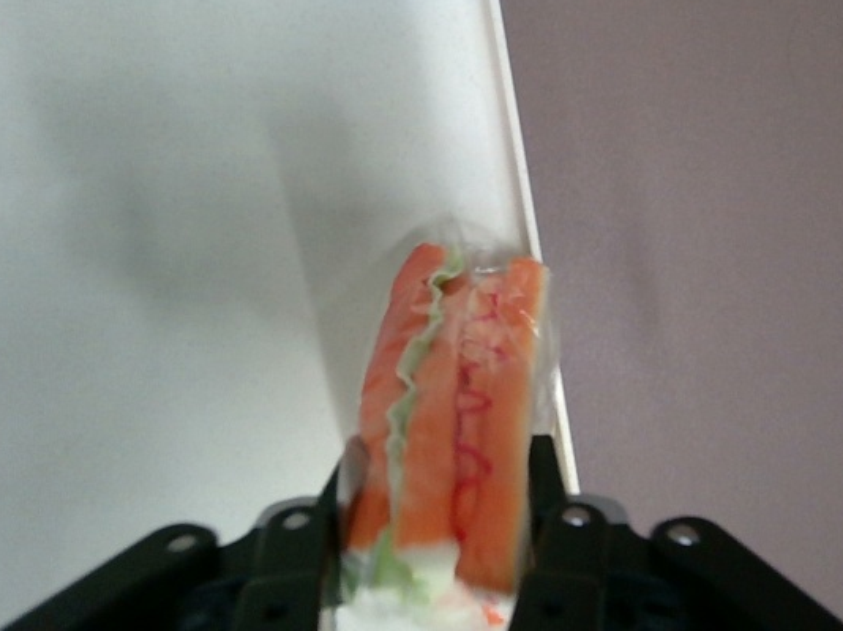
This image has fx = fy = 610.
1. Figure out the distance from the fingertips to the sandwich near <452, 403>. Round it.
0.03 m.
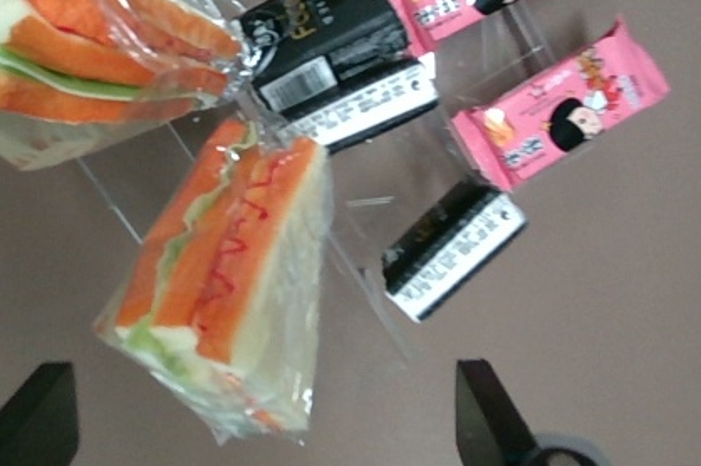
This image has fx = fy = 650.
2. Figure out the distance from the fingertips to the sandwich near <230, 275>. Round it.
0.06 m.
